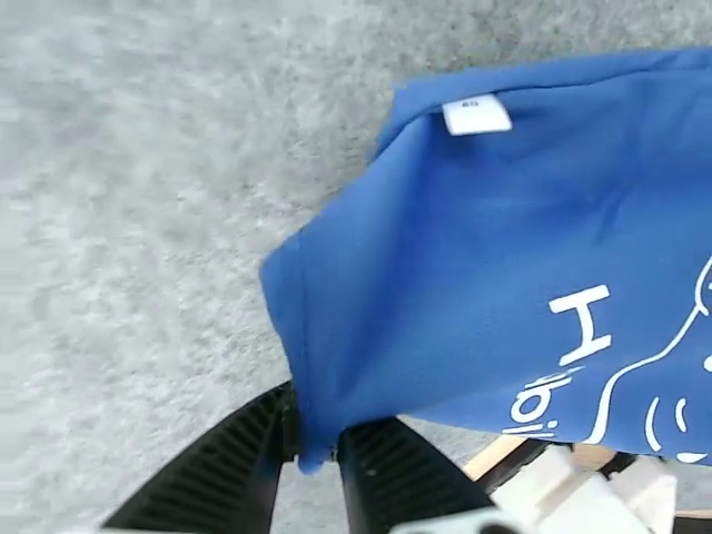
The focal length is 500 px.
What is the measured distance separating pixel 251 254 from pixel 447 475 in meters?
0.100

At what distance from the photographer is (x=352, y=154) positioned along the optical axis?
0.155m

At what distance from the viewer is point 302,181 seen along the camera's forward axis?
6.16 inches

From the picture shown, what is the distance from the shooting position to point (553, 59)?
0.473ft

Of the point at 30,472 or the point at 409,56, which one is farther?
the point at 30,472

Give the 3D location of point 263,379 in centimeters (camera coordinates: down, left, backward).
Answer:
(4.5, 3.2, -19.8)

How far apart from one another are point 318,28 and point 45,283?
0.373 ft

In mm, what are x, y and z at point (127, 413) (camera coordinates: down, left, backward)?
(57, 83, -195)

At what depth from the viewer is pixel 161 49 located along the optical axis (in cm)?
13.1

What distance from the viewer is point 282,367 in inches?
7.73

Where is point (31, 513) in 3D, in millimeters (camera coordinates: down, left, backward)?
(106, 133, -215)

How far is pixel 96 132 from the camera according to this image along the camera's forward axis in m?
0.139

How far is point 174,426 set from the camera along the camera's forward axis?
0.203 meters

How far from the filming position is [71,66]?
0.423 feet

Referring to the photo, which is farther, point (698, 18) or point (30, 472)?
point (30, 472)

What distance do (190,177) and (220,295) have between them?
43 mm

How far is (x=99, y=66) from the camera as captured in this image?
13.0 centimetres

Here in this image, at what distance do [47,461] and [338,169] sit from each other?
16.4cm

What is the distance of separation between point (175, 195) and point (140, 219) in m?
0.013

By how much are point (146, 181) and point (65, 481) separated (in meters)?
0.140

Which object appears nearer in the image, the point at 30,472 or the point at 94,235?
the point at 94,235
